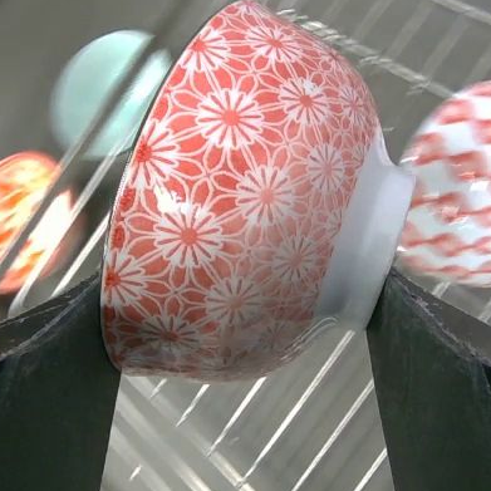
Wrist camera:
Find the true width of the red-and-white flower-pattern bowl at (259, 173).
=> It's about 6.5 cm across.
Need depth of the dish rack at (435, 1) from the camera.
=> Looks like 37.6 cm.
Could you estimate how far the red-patterned bowl at (0, 201) is from the camera?
=> Somewhere near 44.4 cm.
